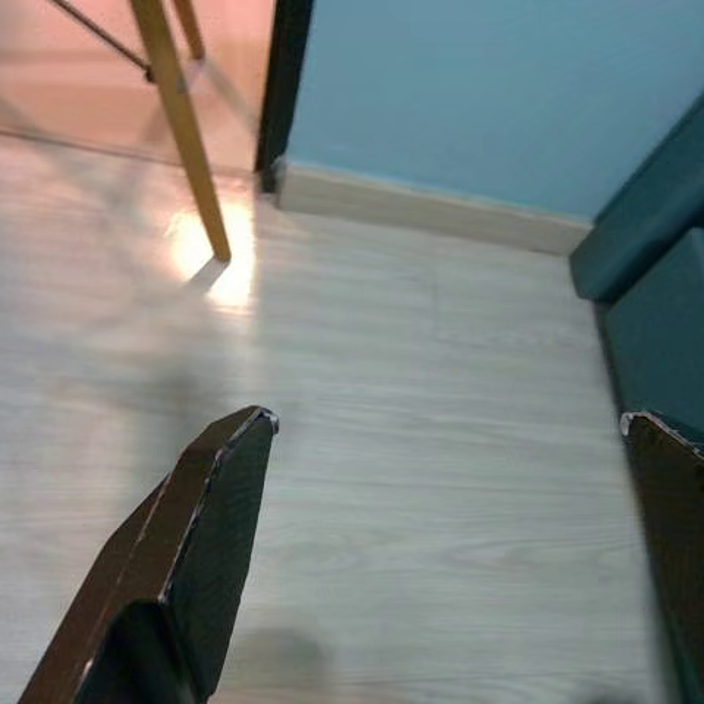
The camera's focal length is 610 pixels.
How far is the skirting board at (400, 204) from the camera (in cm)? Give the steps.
True size ~ 47.1 cm
Edge pixels: (279, 185), (584, 234)
Apparent size = sqrt((584 - 279)**2 + (234 - 185)**2) = 309 px
Distance from the camera = focal length * true size / apparent size = 610 * 47.1 / 309 = 93.0 cm
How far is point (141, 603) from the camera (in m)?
0.064
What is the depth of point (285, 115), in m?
0.764
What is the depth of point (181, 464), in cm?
8.5
